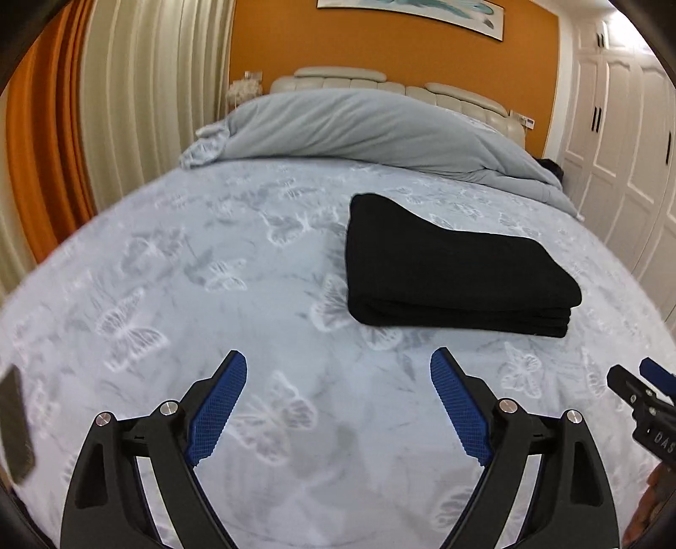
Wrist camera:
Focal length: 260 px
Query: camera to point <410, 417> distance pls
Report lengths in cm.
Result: approximately 18cm
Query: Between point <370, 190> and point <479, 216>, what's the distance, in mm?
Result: approximately 271mm
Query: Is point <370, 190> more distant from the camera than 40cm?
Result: yes
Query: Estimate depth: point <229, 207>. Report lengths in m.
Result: approximately 0.46m
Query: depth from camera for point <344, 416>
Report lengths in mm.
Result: approximately 184mm
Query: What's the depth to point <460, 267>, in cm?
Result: approximately 28cm
